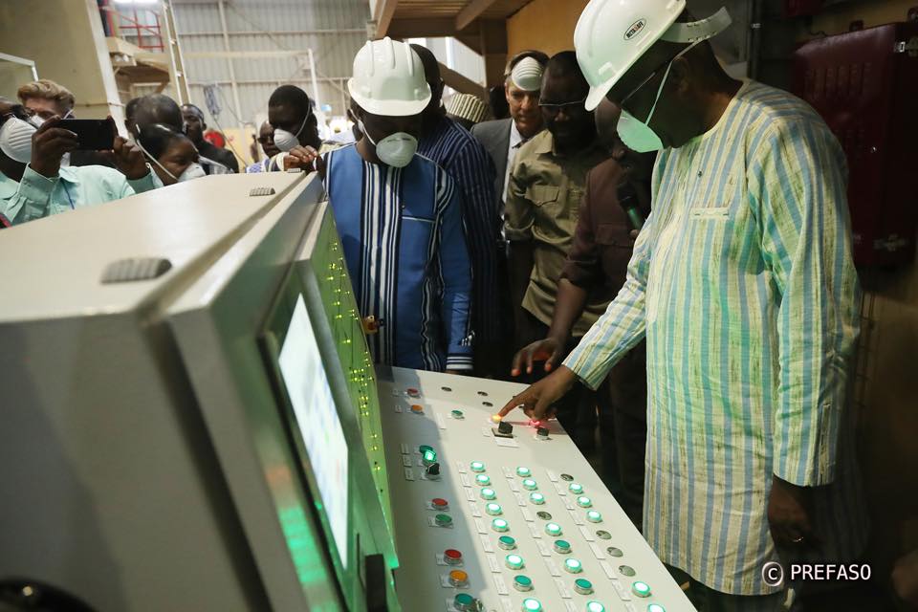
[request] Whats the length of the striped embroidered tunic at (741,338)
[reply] About 0.95 metres.
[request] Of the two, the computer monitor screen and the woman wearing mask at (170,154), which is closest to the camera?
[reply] The computer monitor screen.
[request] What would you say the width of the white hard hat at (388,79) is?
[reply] About 0.22 metres.
